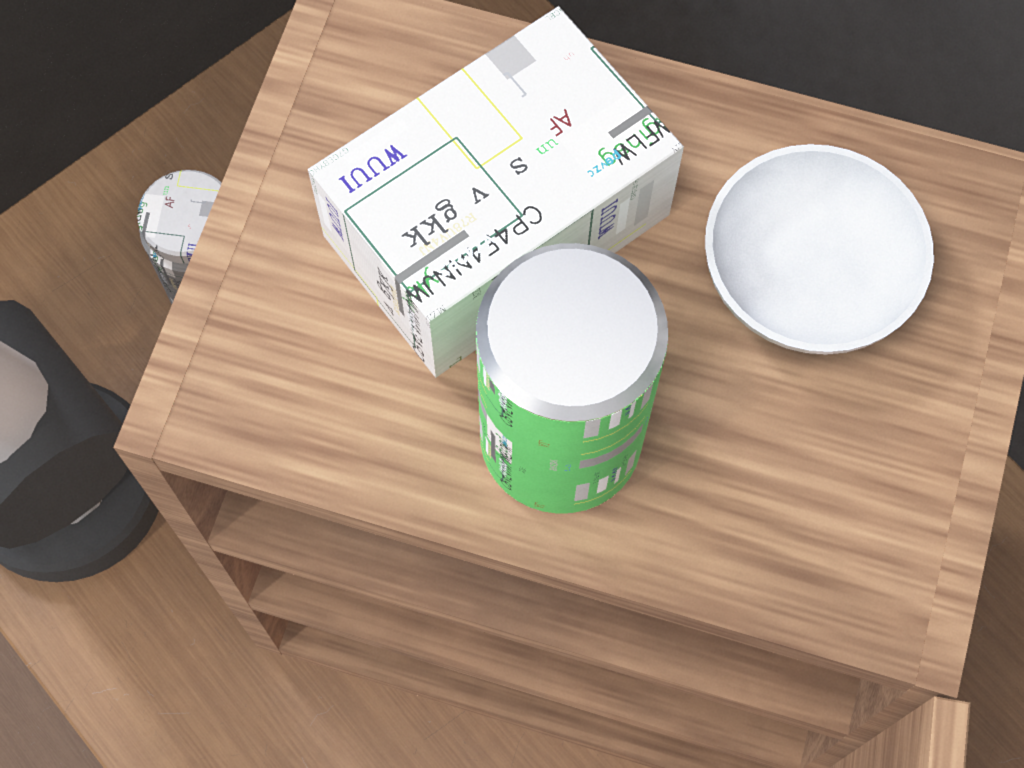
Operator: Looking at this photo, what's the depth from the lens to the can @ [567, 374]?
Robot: It's 54.7 cm away.
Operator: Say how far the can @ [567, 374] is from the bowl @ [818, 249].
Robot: ~19.3 cm
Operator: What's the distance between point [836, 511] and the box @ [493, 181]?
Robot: roughly 19.2 cm
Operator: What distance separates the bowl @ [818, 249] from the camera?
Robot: Roughly 69.4 cm from the viewpoint.
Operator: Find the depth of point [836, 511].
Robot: It's 65.8 cm away.
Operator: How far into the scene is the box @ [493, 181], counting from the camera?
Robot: It's about 63.9 cm away.
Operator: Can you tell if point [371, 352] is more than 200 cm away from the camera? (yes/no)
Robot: no
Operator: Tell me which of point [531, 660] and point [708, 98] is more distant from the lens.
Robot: The farther one is point [531, 660].
